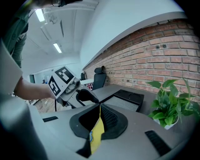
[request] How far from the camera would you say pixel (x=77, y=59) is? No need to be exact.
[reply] 365 centimetres
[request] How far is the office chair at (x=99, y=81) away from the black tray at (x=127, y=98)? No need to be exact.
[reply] 78 centimetres
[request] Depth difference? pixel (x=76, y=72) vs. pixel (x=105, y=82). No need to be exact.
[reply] 264 centimetres
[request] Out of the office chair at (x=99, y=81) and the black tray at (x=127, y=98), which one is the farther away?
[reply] the office chair
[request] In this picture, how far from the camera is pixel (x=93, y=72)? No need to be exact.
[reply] 180 centimetres
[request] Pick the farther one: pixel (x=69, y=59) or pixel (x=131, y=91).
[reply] pixel (x=69, y=59)
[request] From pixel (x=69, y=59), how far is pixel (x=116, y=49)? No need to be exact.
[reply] 414 centimetres
